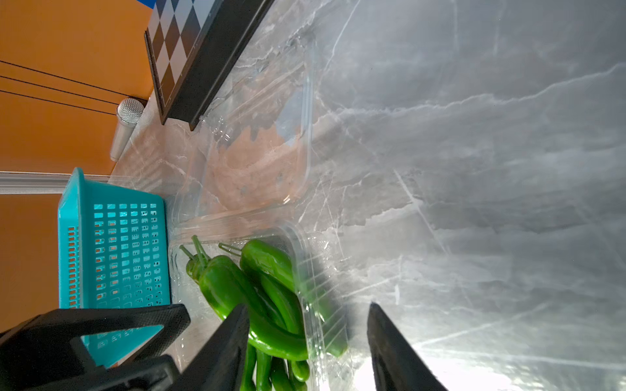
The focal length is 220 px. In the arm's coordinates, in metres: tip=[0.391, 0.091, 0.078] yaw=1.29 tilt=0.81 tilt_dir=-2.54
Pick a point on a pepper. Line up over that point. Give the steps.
Pepper: at (275, 341)
Going straight down, the gripper lands at: (371, 274)
Offset right in the picture ≈ -0.052 m
Offset up in the picture ≈ -0.044 m
Picture right, in the arm's axes = (cos(yaw), sin(yaw)) = (cos(1.29), sin(1.29)) = (0.277, 0.961)
Picture up, in the arm's axes = (-sin(yaw), cos(yaw)) = (-0.961, 0.277)
Move = offset right * picture right + offset up * picture up = -0.052 * (0.277, 0.961) + (-0.044) * (-0.961, 0.277) = (0.028, -0.062) m
Goal = tip + move = (0.391, 0.091) + (0.028, -0.062) = (0.419, 0.029) m
Distance to move = sqrt(0.028^2 + (-0.062)^2) = 0.068 m
Already lined up (within 0.02 m)? 0.068 >= 0.02, so no
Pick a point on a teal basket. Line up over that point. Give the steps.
Teal basket: at (114, 273)
Going straight down, the gripper lands at: (371, 274)
Offset right in the picture ≈ -0.331 m
Offset up in the picture ≈ -0.051 m
Picture right, in the arm's axes = (cos(yaw), sin(yaw)) = (cos(1.29), sin(1.29)) = (0.277, 0.961)
Picture up, in the arm's axes = (-sin(yaw), cos(yaw)) = (-0.961, 0.277)
Move = offset right * picture right + offset up * picture up = -0.331 * (0.277, 0.961) + (-0.051) * (-0.961, 0.277) = (-0.043, -0.332) m
Goal = tip + move = (0.391, 0.091) + (-0.043, -0.332) = (0.348, -0.241) m
Distance to move = sqrt((-0.043)^2 + (-0.332)^2) = 0.335 m
Already lined up (within 0.02 m)? 0.335 >= 0.02, so no
